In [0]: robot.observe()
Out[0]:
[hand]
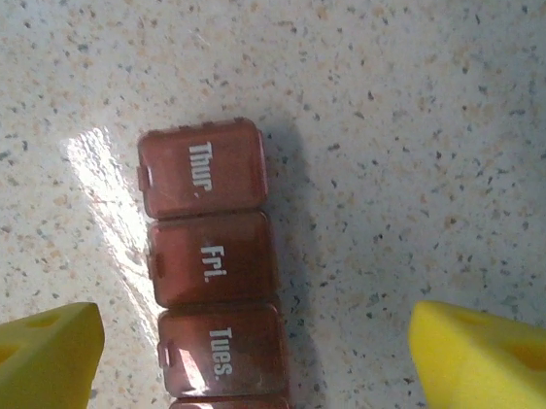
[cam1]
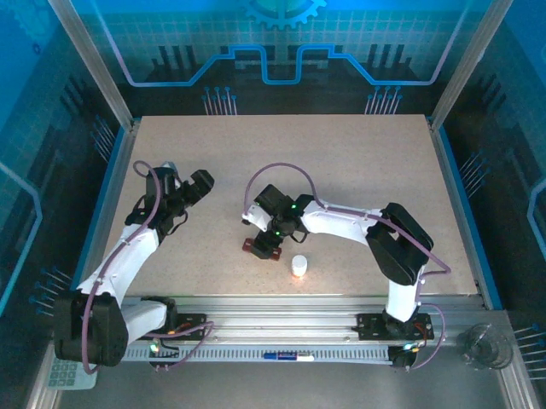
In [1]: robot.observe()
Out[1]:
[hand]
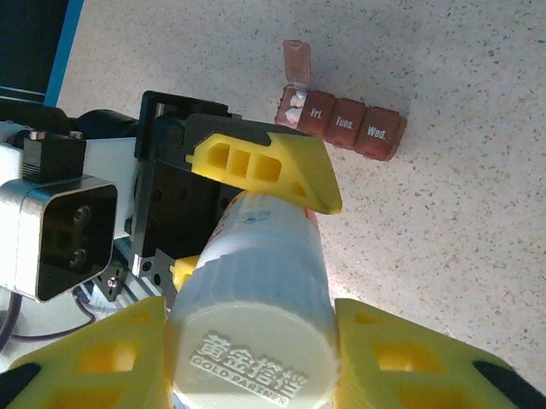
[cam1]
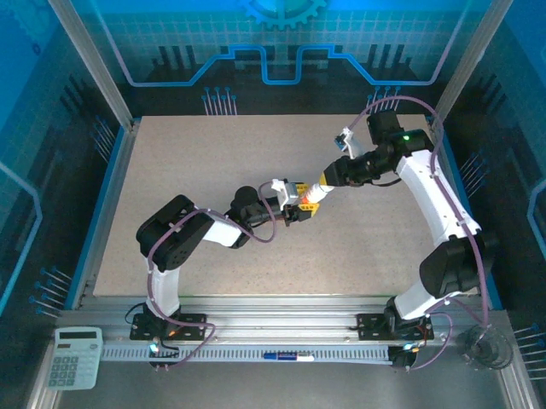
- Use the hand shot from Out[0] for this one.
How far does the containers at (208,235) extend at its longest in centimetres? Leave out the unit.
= 4.2
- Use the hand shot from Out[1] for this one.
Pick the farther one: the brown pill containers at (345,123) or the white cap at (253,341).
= brown pill containers
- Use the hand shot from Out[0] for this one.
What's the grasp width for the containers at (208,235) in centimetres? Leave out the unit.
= 2.8
